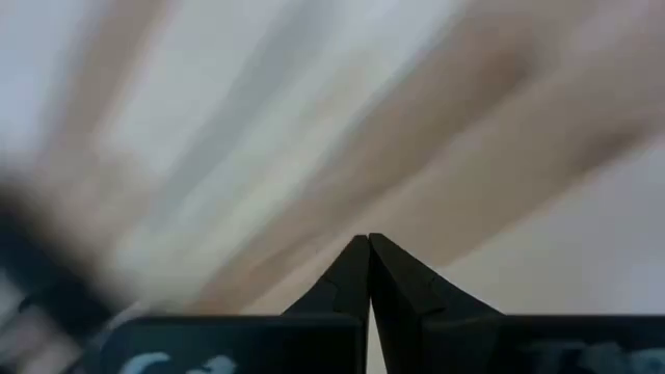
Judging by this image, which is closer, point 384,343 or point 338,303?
point 338,303

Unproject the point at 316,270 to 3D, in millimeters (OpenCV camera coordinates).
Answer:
(-10, 43, 179)

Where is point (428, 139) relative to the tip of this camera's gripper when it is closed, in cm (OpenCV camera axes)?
(2.9, -4.0, 3.1)

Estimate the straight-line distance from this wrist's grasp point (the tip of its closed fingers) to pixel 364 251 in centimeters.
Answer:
2.0

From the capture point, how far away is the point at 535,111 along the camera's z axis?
0.415ft

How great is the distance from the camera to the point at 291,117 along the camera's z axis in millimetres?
153

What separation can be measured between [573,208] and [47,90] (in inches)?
10.56

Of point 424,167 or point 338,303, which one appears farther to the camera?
point 424,167

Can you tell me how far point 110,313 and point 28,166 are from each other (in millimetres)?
112

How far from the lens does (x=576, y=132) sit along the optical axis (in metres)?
0.125

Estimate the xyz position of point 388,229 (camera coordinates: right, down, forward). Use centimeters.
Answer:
(2.5, 1.8, 16.0)

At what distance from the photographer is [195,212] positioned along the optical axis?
0.187 meters

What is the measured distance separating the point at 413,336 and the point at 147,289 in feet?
0.702

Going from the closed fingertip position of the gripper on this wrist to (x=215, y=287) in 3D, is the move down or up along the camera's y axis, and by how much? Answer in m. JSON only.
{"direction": "down", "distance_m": 0.040}

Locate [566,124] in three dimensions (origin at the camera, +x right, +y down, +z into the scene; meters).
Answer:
(0.087, -0.025, 0.125)

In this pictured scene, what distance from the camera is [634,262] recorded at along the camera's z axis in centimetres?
13.6

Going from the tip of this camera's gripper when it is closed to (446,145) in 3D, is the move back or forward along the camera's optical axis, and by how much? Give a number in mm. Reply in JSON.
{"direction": "forward", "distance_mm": 30}

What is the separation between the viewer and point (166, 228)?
0.197 metres

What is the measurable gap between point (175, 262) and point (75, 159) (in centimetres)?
8.4

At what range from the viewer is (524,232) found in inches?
5.64

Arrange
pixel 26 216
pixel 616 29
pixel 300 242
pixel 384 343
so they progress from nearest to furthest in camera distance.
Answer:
pixel 384 343 < pixel 616 29 < pixel 300 242 < pixel 26 216

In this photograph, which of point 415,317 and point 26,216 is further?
point 26,216

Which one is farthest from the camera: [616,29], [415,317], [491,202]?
[491,202]

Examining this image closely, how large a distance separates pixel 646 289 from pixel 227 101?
200 millimetres

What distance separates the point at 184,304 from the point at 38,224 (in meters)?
0.117

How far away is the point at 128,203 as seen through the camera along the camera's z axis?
0.198 meters

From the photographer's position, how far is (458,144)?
138 millimetres
